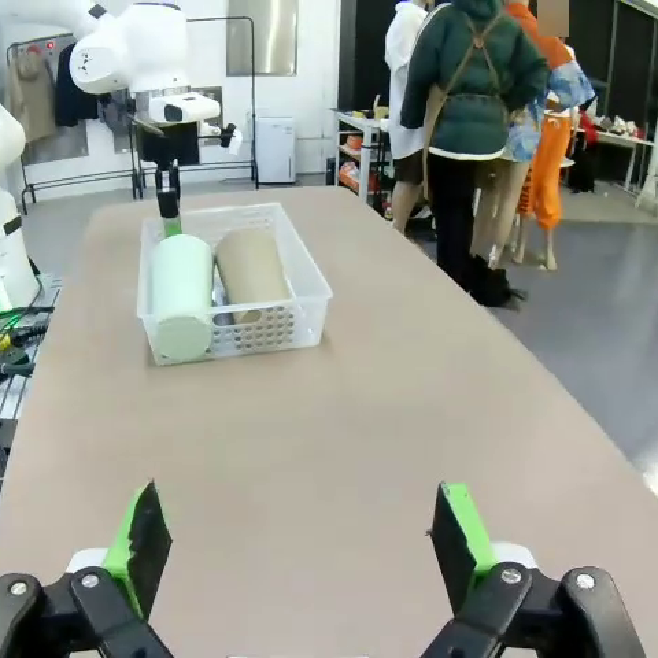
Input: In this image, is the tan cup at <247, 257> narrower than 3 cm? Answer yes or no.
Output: No
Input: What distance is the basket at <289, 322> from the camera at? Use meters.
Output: About 0.552 m
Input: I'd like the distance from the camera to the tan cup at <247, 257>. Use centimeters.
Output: About 58.8 cm
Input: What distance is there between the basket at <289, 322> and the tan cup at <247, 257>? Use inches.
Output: About 4.0 in
